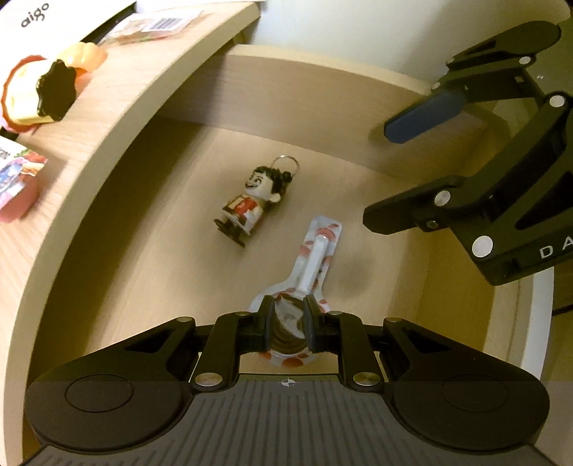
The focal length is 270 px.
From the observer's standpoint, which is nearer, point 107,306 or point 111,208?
point 107,306

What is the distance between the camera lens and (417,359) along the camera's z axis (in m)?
0.063

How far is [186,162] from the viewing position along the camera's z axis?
0.822 feet

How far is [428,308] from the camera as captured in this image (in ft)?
0.561

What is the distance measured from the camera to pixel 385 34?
0.487ft

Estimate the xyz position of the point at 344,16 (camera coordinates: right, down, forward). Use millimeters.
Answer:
(42, -166, 148)

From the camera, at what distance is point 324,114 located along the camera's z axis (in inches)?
7.61

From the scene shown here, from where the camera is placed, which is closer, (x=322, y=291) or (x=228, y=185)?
(x=322, y=291)

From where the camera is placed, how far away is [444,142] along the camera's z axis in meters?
0.162

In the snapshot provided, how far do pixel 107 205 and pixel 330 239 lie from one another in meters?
0.227

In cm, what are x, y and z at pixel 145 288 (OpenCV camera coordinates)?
(-12.2, 4.2, 20.7)

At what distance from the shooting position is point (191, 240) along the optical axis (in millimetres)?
221

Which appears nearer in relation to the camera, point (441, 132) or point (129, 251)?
point (441, 132)

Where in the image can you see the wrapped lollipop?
(312, 265)

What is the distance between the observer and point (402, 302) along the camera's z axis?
0.622ft

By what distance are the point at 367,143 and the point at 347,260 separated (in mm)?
94

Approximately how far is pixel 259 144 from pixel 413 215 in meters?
0.189

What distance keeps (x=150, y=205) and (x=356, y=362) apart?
0.770 feet
